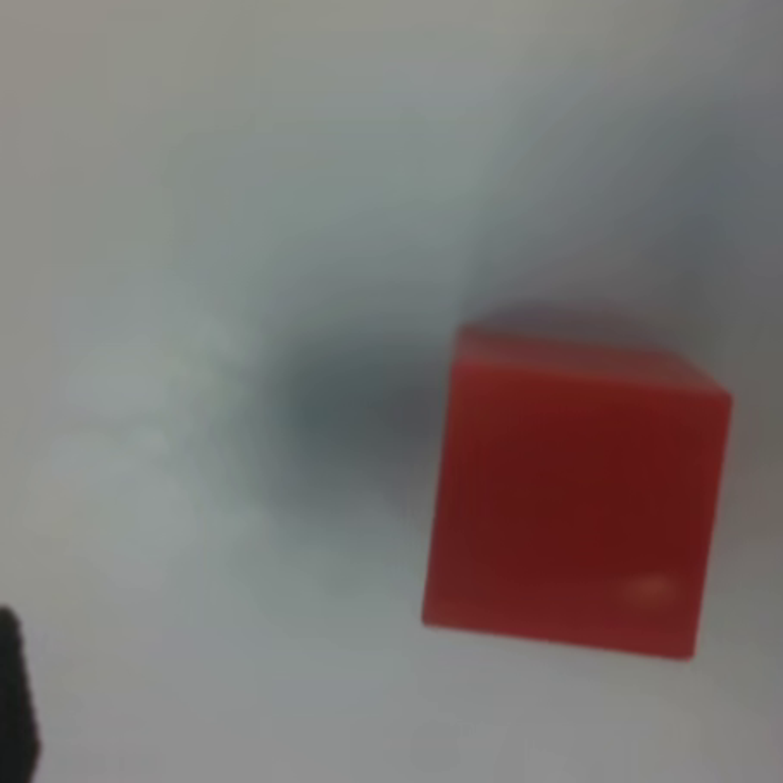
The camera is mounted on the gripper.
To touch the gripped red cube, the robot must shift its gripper 2 cm to the right, 1 cm up and 3 cm forward.
